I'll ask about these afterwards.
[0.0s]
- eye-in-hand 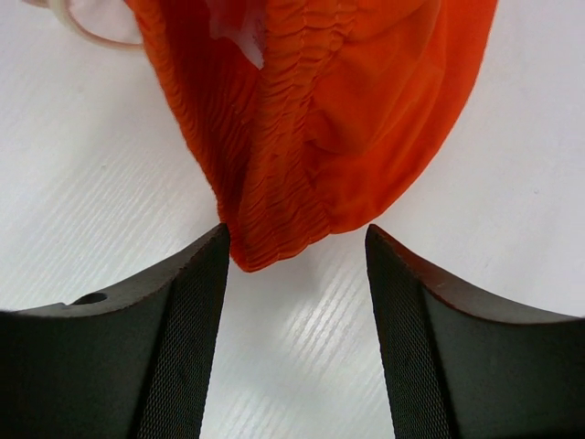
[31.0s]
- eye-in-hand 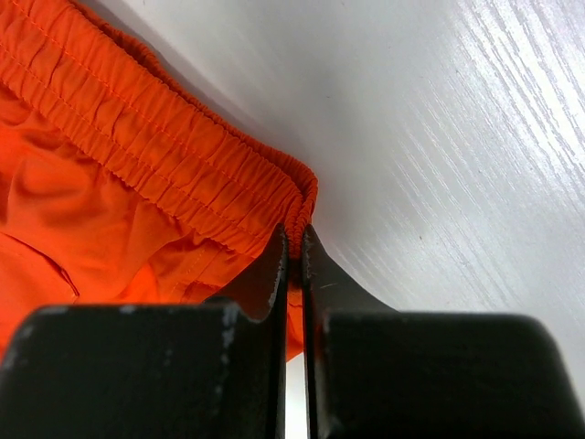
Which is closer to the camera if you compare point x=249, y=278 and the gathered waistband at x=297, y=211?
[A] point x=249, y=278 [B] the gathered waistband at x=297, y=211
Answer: A
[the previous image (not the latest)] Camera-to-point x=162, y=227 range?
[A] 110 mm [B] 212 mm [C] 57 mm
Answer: B
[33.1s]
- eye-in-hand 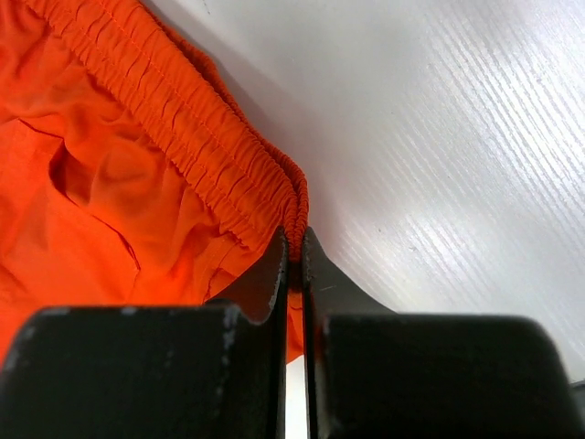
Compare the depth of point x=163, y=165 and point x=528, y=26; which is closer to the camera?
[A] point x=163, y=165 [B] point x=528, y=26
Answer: B
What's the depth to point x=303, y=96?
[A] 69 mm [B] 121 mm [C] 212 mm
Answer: C
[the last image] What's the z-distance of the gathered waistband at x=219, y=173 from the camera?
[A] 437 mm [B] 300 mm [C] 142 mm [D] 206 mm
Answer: D
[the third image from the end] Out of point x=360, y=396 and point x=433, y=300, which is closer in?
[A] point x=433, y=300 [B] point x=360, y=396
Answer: A
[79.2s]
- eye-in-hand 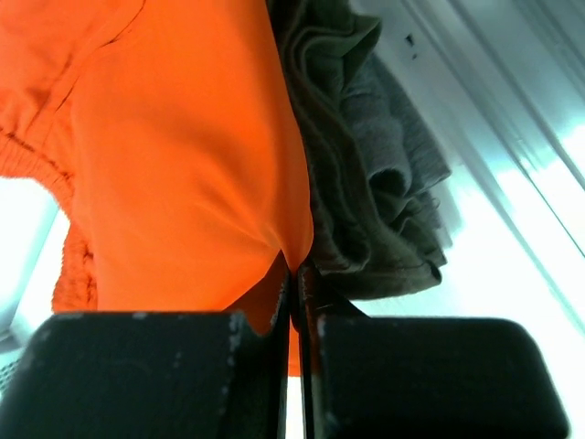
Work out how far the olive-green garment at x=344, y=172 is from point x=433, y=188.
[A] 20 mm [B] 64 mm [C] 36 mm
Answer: B
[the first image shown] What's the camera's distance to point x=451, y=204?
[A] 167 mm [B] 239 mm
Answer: B
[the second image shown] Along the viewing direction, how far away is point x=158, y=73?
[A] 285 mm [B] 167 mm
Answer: B
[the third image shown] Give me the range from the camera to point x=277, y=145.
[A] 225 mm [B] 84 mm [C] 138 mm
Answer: A
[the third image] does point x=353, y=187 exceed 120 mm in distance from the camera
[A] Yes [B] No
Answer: A
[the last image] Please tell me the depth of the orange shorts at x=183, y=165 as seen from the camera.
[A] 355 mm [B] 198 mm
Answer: B
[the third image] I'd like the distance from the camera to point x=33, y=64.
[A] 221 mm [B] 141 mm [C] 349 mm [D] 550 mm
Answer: A
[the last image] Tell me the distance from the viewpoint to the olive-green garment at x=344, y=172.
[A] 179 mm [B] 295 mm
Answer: A
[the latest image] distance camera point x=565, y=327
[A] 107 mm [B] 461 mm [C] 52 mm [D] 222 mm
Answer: D
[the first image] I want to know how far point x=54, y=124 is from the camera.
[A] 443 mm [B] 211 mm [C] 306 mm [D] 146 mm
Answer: B
